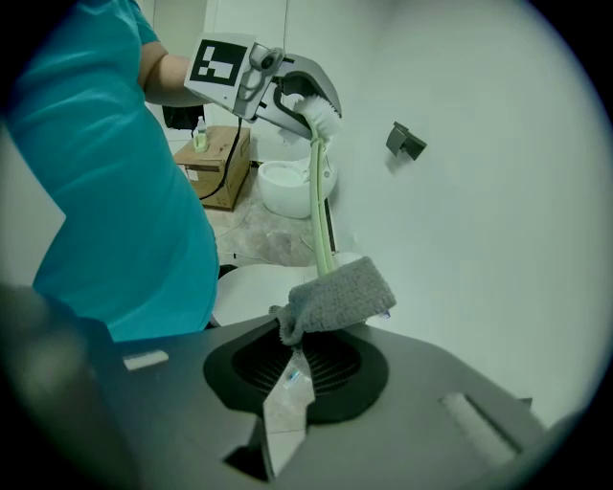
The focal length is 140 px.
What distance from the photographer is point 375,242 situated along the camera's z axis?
2.636 feet

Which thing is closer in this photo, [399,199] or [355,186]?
[399,199]

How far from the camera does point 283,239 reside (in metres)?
1.321

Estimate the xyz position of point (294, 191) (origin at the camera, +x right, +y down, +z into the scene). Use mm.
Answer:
(-84, -403, 1132)

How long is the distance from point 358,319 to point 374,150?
3.635 feet

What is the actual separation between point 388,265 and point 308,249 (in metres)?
0.766

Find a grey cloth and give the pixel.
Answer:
[337,296]

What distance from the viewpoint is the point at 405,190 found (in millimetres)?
605

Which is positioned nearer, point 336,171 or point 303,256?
point 336,171

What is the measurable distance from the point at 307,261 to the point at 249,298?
72.7 centimetres

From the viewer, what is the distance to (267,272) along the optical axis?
0.696 m

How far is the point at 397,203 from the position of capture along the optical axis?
0.653 m

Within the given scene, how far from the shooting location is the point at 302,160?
1.258m

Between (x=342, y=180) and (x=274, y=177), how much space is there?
626mm

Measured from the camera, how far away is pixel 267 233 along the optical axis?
1.307 metres

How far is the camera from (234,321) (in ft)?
1.787

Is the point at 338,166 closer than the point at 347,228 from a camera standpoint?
No

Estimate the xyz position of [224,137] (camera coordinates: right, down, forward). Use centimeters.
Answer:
(-70.0, -91.0, 100.0)
